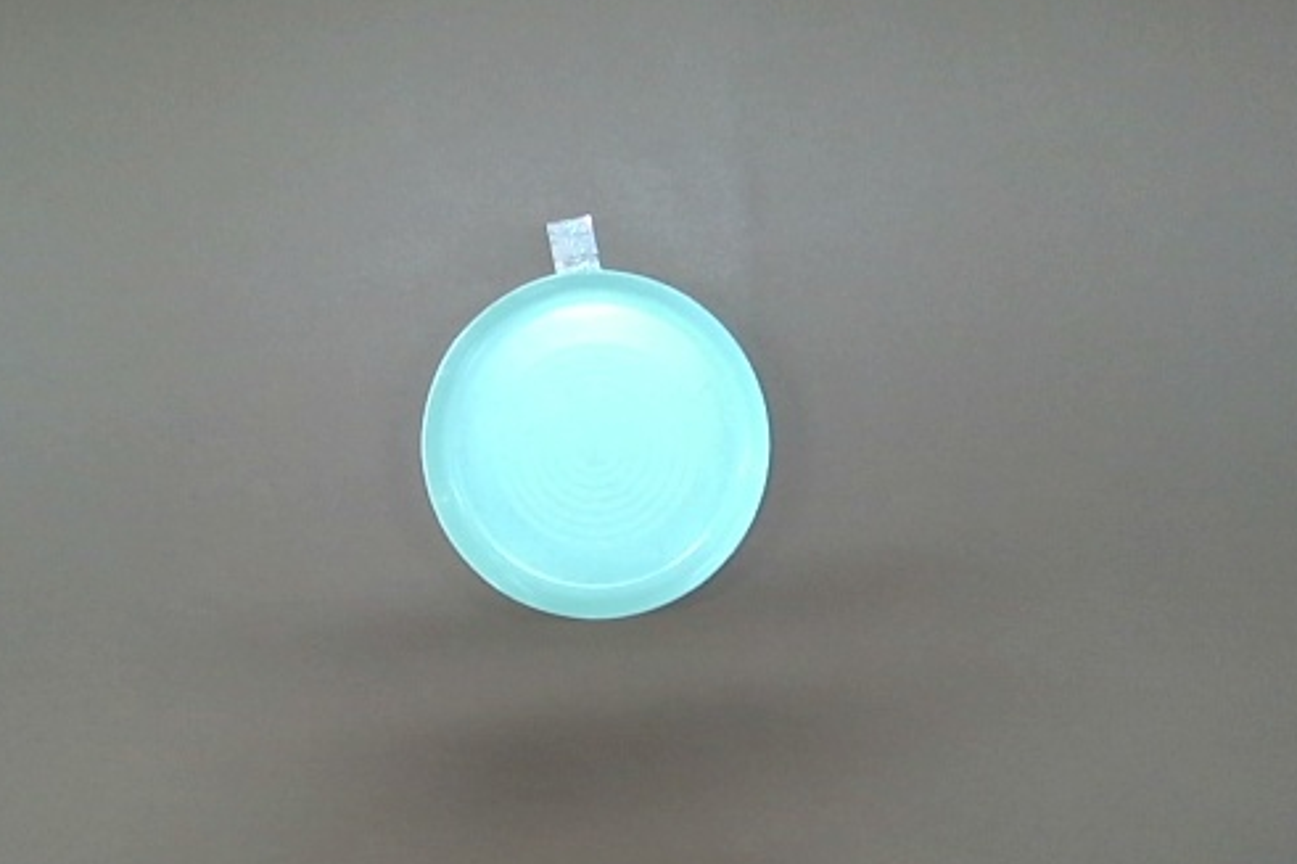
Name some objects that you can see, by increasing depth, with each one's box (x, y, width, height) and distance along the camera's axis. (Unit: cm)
- white tape piece: [547, 214, 55, 61], 53.6 cm
- light blue plate: [423, 270, 346, 348], 55.2 cm

